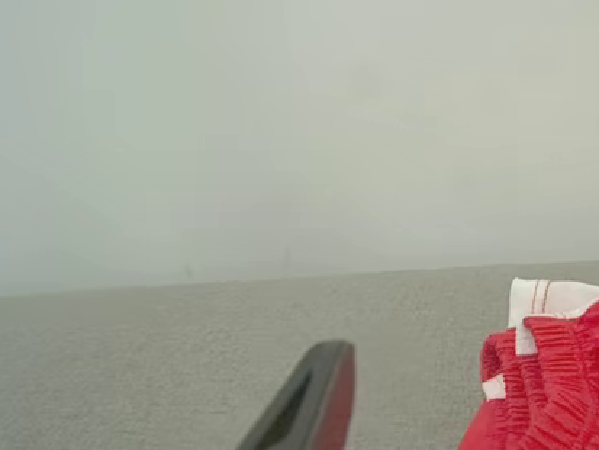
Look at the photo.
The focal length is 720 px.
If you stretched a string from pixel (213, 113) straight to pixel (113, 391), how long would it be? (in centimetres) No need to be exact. 30 centimetres
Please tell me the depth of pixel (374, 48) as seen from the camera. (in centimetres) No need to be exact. 59 centimetres
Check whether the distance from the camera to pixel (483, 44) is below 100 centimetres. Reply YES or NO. YES
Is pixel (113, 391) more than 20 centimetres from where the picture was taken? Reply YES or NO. YES
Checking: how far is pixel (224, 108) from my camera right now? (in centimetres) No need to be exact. 66 centimetres
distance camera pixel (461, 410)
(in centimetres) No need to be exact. 33 centimetres
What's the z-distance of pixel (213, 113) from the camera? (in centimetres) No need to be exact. 66 centimetres
